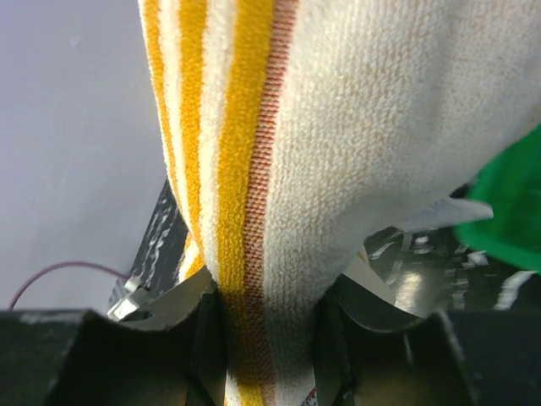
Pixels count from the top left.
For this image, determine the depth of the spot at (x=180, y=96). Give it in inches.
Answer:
3.3in
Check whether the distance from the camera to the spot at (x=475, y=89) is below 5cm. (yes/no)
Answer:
no
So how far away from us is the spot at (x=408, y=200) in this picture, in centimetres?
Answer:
8.6cm
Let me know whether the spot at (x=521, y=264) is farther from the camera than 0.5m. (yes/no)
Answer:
no
